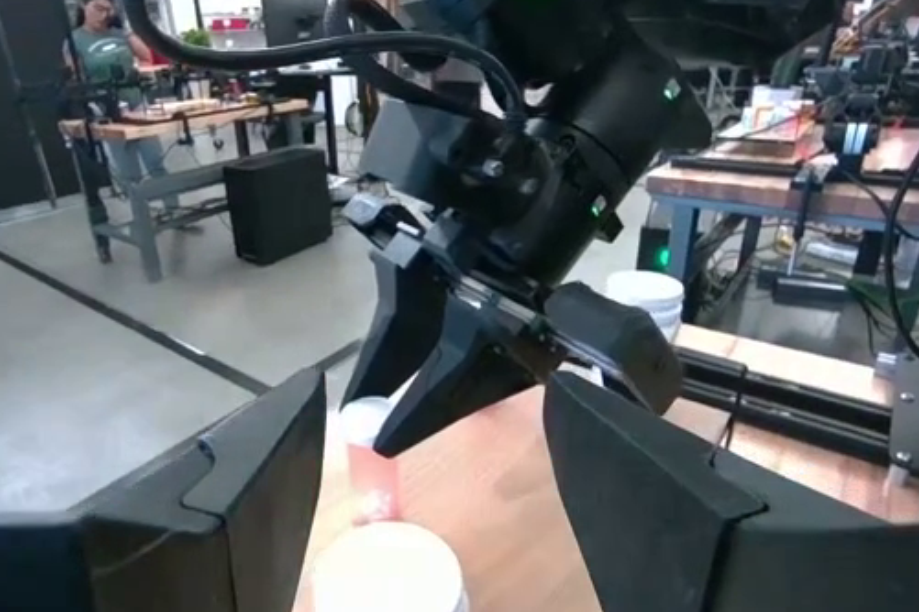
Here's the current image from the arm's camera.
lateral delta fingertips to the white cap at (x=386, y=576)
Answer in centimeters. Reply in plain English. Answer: 1.2 centimetres left, more or less.
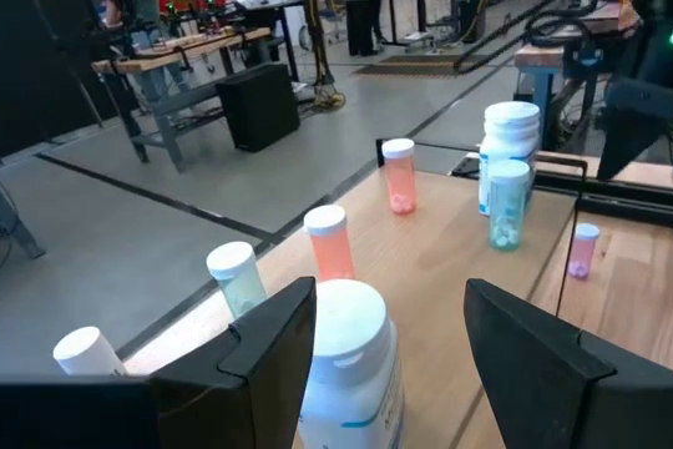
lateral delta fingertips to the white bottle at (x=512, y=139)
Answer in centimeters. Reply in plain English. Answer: 9.9 centimetres right, more or less.
